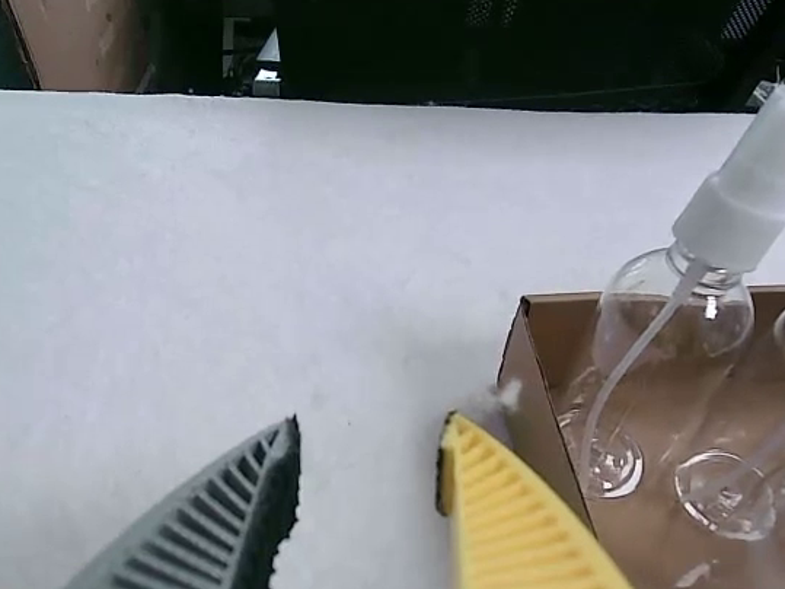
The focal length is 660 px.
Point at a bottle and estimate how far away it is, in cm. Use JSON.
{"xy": [670, 328], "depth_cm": 19.2}
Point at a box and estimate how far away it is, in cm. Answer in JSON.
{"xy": [644, 528], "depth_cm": 23.6}
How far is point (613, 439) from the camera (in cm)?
25.0
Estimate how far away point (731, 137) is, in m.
0.40
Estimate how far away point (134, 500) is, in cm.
23.9
